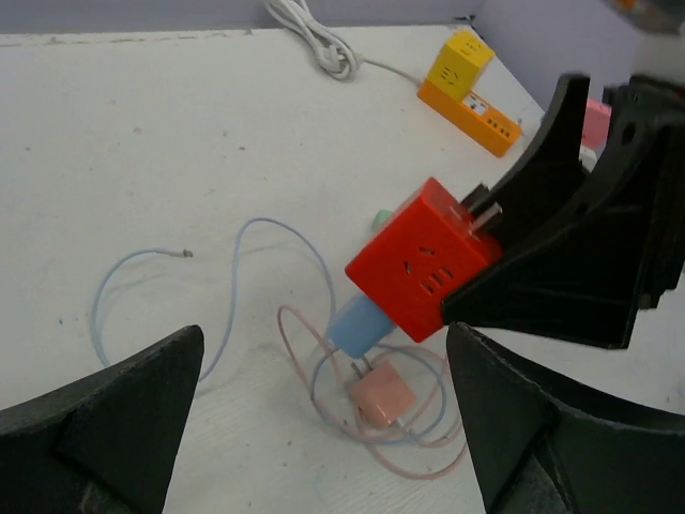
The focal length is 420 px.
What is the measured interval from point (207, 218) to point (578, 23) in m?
0.689

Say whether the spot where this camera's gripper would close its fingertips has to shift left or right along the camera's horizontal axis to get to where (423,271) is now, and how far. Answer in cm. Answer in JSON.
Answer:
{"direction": "right", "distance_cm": 4.4}

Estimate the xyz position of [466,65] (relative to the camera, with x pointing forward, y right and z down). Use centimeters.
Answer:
(54.9, 15.5, -25.7)

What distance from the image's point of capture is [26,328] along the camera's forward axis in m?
0.315

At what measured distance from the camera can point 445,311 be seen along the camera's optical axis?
0.203 meters

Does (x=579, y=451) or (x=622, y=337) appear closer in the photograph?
(x=579, y=451)

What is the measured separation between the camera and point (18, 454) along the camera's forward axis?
0.208 ft

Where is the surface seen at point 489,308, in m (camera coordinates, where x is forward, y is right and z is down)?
(0.197, 0.066, 0.023)

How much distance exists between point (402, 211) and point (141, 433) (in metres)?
0.143

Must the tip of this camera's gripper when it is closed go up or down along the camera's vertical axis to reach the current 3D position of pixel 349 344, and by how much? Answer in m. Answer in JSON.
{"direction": "down", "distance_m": 0.026}

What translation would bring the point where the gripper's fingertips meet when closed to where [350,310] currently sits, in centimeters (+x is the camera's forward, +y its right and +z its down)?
(9.7, 0.9, 0.5)

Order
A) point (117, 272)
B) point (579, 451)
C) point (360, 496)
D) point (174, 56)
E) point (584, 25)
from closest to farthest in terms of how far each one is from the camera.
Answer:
point (579, 451), point (360, 496), point (117, 272), point (174, 56), point (584, 25)

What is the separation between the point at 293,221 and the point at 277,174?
6.4 cm

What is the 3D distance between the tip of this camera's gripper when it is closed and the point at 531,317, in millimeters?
103

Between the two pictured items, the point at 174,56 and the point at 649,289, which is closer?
the point at 649,289

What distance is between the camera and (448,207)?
0.708 feet

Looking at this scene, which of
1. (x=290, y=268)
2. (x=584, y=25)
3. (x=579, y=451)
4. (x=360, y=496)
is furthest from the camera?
(x=584, y=25)

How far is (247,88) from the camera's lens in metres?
0.518

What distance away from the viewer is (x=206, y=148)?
1.482ft

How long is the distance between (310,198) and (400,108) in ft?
0.747

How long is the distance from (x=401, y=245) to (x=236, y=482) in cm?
22.9

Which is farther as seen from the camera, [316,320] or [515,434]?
[316,320]

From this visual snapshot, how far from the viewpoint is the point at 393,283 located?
0.213m

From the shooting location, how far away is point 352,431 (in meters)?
0.351

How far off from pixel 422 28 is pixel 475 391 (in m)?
0.758

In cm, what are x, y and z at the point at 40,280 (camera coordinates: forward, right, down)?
(33.5, -25.1, 1.6)

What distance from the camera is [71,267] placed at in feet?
1.139
